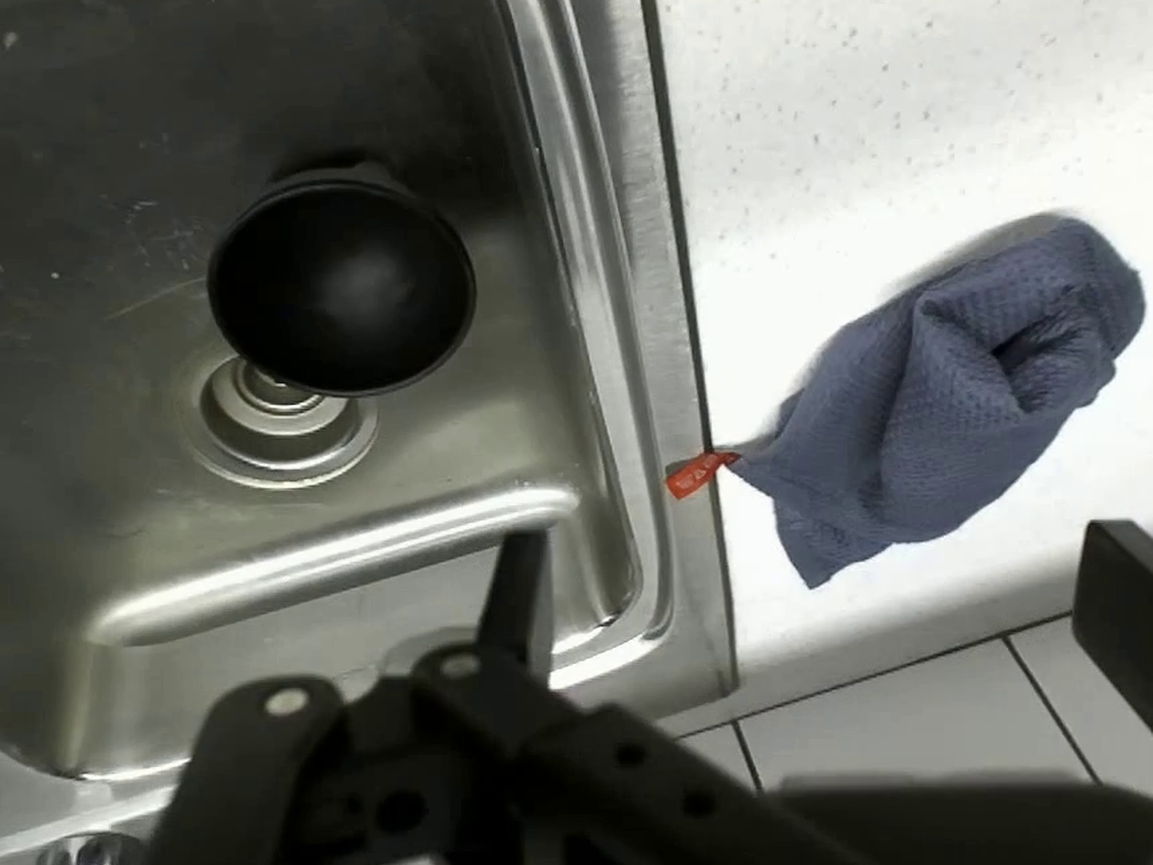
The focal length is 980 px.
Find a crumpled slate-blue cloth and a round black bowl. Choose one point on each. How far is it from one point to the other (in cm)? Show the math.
Crumpled slate-blue cloth: pixel (931, 398), depth ≈ 44.7 cm
Round black bowl: pixel (342, 284), depth ≈ 48.5 cm
Gap in the image plane ≈ 28.6 cm
Depth gap = 48.5 − 44.7 = 3.8 cm
Total distance = √(gap in the image plane² + depth gap²) = √(28.6² + 3.8²) = 28.9 cm
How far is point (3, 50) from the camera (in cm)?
41.7
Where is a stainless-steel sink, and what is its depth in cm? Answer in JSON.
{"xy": [650, 252], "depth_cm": 40.9}
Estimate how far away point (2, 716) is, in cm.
53.8
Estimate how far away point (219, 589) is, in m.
0.643
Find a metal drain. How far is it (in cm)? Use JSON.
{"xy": [279, 451], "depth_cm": 61.4}
